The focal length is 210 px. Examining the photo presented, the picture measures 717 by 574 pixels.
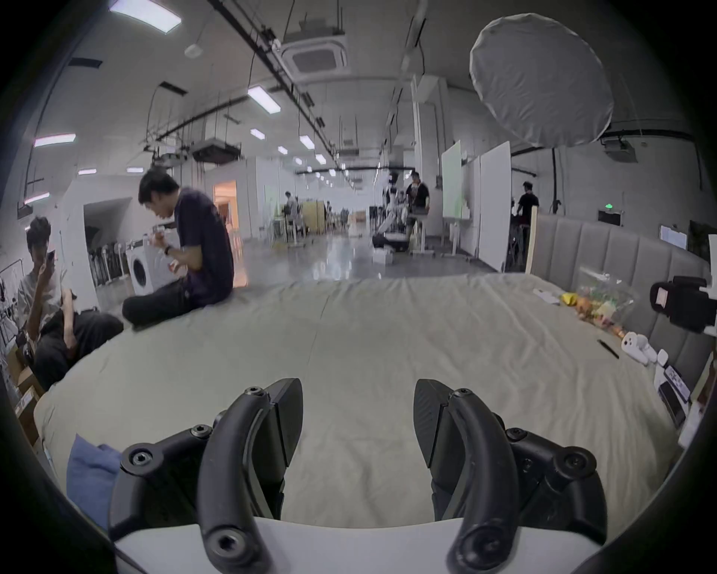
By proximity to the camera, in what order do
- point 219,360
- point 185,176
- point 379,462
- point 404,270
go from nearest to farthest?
point 379,462 < point 219,360 < point 404,270 < point 185,176

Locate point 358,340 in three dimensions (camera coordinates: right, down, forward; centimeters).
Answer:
(-0.1, 13.3, 52.9)

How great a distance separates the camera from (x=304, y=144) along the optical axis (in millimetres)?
6013

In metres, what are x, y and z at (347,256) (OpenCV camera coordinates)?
(-0.200, -0.561, 3.796)

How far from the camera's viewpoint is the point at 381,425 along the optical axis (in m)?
0.29

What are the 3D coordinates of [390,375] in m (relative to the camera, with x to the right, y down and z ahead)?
(0.065, 0.177, 0.406)

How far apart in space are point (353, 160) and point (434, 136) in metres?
2.83

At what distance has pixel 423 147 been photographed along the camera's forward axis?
4.77m

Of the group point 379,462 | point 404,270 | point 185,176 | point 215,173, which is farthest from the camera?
point 215,173

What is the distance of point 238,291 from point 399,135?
23.368 feet

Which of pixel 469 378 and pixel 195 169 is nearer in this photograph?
pixel 469 378

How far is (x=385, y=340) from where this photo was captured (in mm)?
525

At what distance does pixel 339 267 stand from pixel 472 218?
2.44 metres

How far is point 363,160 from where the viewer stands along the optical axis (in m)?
6.35

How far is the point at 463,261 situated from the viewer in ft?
10.87

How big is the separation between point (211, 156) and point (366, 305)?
7.26 meters

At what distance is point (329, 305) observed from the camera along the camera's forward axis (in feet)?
2.44

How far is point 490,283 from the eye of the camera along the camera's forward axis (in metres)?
0.88

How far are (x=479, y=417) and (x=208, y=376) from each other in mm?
526

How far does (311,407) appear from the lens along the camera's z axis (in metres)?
0.33

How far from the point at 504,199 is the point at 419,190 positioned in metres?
1.82

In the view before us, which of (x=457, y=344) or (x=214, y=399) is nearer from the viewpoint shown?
(x=214, y=399)
